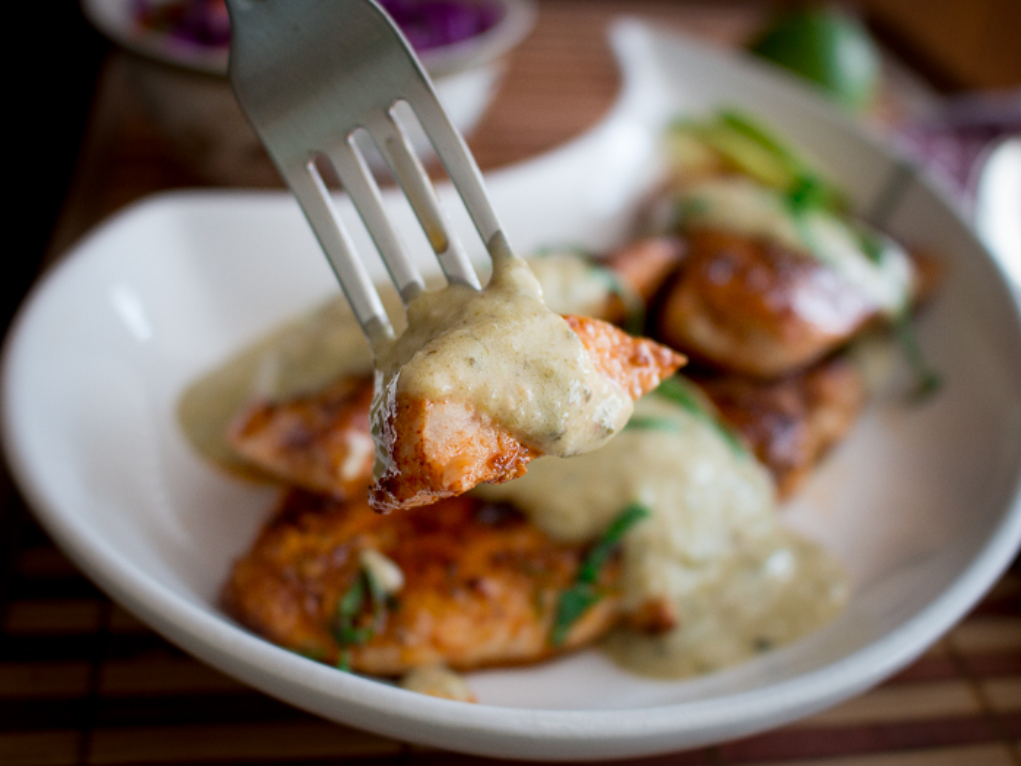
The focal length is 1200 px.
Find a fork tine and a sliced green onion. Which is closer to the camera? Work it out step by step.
Fork tine: pixel (339, 250), depth ≈ 18.4 cm
Sliced green onion: pixel (591, 574), depth ≈ 22.0 cm
Compare the depths: 18.4 < 22.0
Closer: fork tine
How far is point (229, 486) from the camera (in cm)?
24.1
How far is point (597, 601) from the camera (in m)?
0.22
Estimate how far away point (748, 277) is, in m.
0.27
